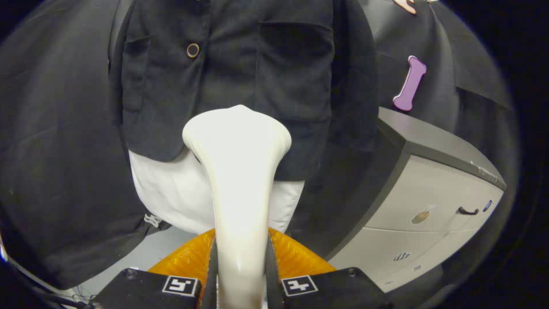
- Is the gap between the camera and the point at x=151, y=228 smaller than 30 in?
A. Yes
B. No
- B
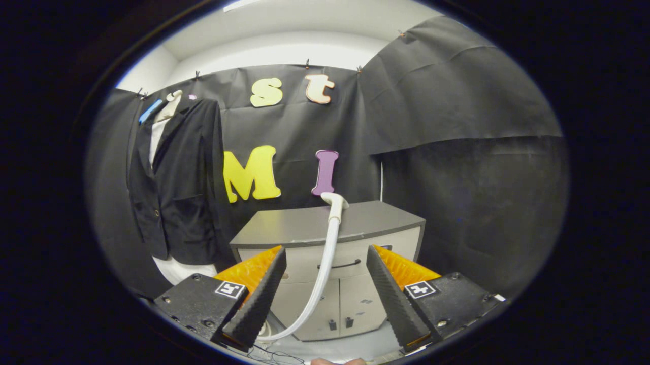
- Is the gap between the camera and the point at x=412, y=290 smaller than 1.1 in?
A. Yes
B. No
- B
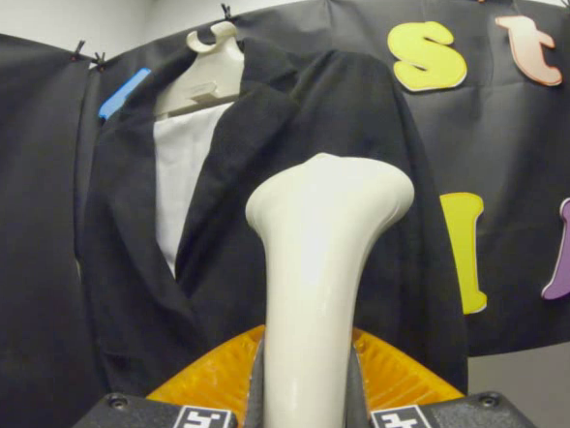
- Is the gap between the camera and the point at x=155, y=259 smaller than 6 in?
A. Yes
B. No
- B
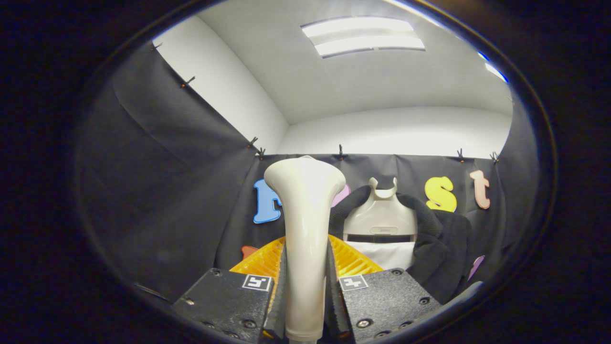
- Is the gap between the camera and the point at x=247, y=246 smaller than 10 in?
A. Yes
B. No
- B
